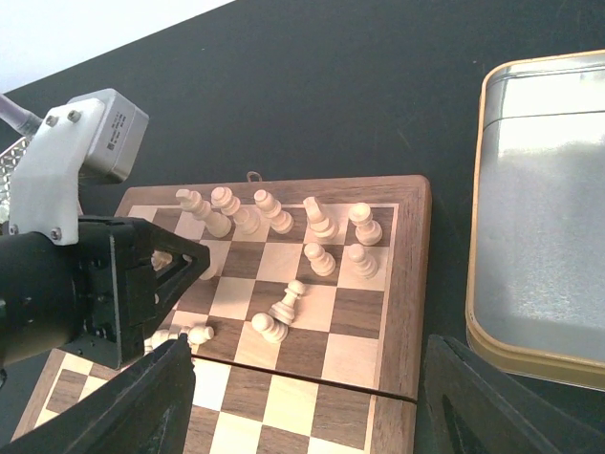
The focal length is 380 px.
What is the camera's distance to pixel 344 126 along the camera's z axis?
34.1 cm

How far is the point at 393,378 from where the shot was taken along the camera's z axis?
0.205 metres

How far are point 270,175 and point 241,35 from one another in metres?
0.247

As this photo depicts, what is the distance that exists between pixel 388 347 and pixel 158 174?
0.309m

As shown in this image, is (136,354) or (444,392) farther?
(136,354)

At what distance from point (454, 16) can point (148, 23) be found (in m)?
0.492

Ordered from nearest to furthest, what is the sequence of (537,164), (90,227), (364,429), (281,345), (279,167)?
(90,227) → (364,429) → (281,345) → (537,164) → (279,167)

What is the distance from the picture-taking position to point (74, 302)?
16.4cm

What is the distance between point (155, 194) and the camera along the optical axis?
0.353 m

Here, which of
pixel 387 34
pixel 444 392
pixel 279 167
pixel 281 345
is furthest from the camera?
pixel 387 34

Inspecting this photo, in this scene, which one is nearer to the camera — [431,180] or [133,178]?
[431,180]

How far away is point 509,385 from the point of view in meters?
0.066

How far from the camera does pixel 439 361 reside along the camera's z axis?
86mm

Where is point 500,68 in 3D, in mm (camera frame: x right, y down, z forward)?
(127, -102, 239)

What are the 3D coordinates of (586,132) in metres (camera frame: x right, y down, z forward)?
(0.195, -0.065, 0.256)

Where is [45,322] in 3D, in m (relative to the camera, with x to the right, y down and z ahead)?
(-0.108, 0.040, 0.154)

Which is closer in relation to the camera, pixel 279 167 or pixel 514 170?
pixel 514 170

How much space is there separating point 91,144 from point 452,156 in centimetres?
24.2

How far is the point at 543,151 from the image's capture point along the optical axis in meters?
0.260

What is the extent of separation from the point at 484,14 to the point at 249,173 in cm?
26.2

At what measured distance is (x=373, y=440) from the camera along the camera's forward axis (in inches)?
7.67

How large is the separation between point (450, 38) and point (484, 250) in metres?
0.217

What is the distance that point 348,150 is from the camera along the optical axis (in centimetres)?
32.6
